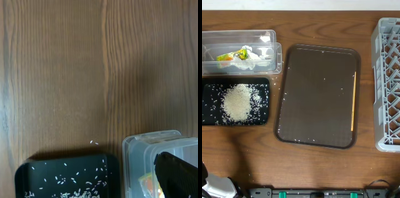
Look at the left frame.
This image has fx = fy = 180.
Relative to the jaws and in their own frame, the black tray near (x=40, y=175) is 62 millimeters to the left, 208 millimeters down and 170 millimeters forward.
